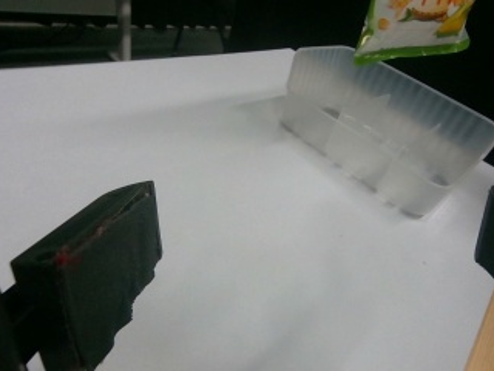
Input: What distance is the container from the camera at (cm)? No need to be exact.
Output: Approximately 46 cm.
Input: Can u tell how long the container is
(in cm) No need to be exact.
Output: Probably 24 cm.
